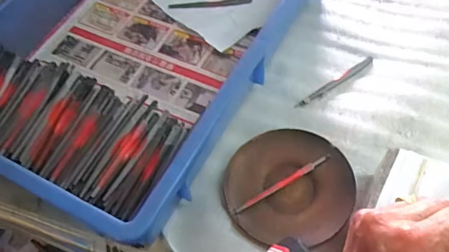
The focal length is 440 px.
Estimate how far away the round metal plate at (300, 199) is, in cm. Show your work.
Endpoints: (220, 186), (355, 186)
Actual span ≈ 12.4 cm
Span in the image = 355 - 220 = 135 px
Distance = focal length × actual span / span in the image = 440 × 12.4 / 135 = 40.4 cm
